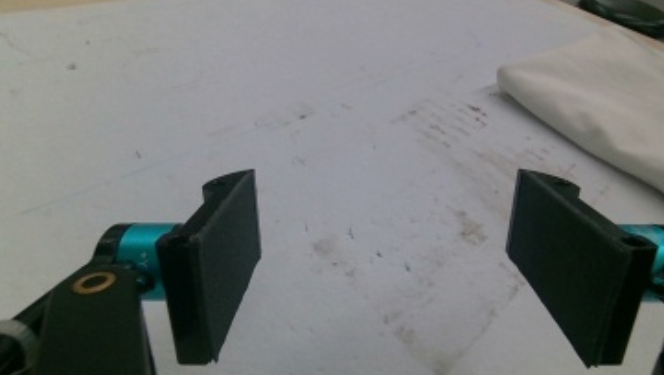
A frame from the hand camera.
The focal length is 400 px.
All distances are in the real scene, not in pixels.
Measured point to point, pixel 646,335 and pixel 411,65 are 9 inches apart.
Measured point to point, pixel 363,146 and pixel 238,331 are 5 inches apart.
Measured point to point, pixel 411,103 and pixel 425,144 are 2 inches apart.
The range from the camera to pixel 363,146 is 9 inches.
